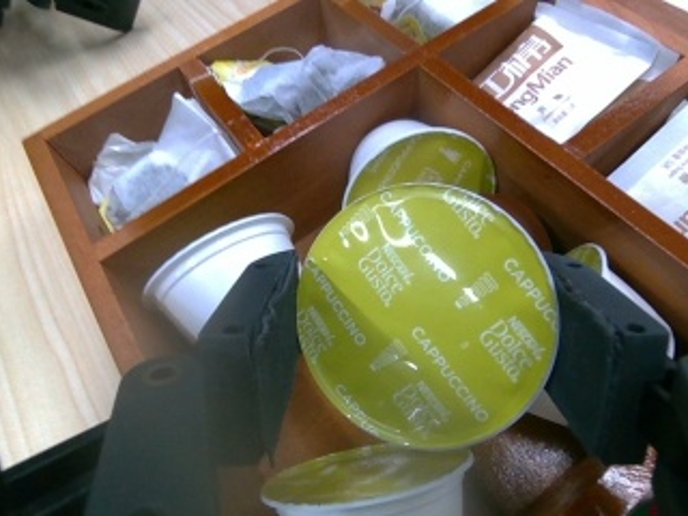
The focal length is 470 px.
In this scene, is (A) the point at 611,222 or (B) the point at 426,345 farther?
(A) the point at 611,222

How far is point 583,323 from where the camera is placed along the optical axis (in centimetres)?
7.5

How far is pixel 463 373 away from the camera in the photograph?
8.2 centimetres

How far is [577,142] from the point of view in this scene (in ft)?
0.427

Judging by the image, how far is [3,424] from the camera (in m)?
0.176

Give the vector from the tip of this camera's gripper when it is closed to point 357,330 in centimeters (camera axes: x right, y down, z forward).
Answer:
(-1.3, 0.7, -2.5)

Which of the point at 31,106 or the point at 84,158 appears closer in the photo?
the point at 84,158

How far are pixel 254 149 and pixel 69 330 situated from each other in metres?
0.109

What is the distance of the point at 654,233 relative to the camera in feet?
0.369

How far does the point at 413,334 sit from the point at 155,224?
94 mm

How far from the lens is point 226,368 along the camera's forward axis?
0.069 metres

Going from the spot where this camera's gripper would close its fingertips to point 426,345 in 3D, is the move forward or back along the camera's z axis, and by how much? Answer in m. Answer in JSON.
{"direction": "back", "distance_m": 0.029}

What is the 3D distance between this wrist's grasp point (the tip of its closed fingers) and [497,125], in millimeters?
62

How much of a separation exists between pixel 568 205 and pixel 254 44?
13.6 cm

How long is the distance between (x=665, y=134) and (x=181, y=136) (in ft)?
0.521

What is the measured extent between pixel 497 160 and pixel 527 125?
1.5 cm

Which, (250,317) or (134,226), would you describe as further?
(134,226)

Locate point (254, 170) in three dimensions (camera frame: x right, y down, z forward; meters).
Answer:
(-0.028, -0.028, 0.150)

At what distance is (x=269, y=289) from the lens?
0.083 meters

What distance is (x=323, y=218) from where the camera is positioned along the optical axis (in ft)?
0.610

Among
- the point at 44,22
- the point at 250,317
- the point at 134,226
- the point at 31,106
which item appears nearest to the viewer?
the point at 250,317

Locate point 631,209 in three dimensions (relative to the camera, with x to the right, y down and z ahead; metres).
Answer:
(0.075, -0.013, 0.117)

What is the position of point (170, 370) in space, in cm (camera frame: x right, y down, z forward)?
(-2.4, 1.6, 6.8)

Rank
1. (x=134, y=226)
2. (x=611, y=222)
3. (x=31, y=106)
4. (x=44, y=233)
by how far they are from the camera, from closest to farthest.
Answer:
1. (x=611, y=222)
2. (x=134, y=226)
3. (x=44, y=233)
4. (x=31, y=106)

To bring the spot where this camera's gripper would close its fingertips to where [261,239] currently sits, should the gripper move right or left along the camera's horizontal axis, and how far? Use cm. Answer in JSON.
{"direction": "left", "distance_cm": 4.0}

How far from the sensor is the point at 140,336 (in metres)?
0.130

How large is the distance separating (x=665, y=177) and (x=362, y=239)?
0.332 feet
